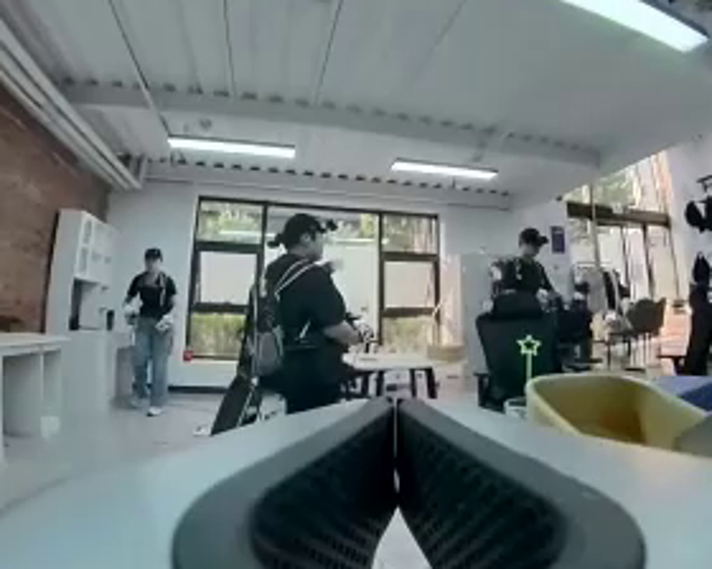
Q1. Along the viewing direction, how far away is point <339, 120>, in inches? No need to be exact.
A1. Approx. 133 inches

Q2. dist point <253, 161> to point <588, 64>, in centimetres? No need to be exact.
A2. Approx. 396 centimetres

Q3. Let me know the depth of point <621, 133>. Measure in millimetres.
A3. Approx. 3471 millimetres

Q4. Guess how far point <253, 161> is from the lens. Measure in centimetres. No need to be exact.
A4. Approx. 473 centimetres

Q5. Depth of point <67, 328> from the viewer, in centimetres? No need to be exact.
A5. Approx. 336 centimetres

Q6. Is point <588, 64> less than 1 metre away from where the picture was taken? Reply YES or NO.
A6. NO

